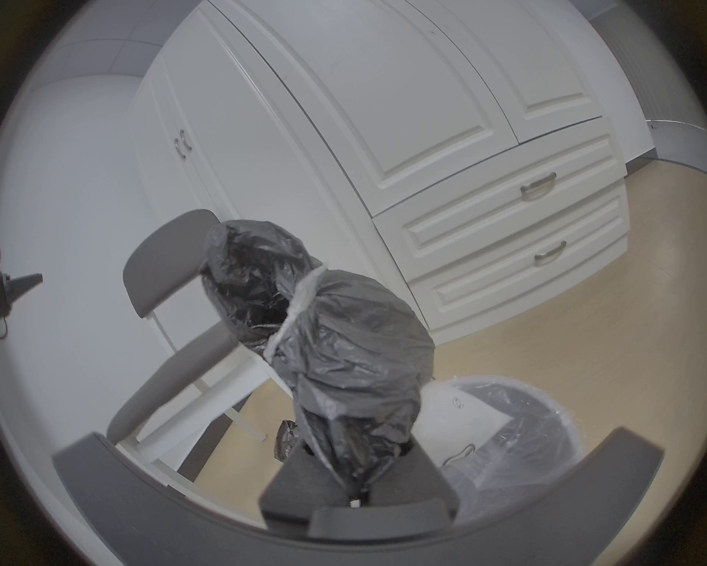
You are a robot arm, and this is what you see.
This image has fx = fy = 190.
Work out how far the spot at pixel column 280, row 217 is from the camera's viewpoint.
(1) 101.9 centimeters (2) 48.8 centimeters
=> 2
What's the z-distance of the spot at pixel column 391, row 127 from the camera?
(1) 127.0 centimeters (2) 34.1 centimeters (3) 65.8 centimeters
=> 2
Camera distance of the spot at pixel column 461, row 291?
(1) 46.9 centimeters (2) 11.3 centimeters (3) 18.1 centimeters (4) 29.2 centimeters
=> 1
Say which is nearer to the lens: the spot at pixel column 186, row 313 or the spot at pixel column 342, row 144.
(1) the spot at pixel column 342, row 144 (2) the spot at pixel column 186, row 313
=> 1
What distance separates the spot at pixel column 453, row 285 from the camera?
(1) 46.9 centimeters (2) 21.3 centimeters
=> 1
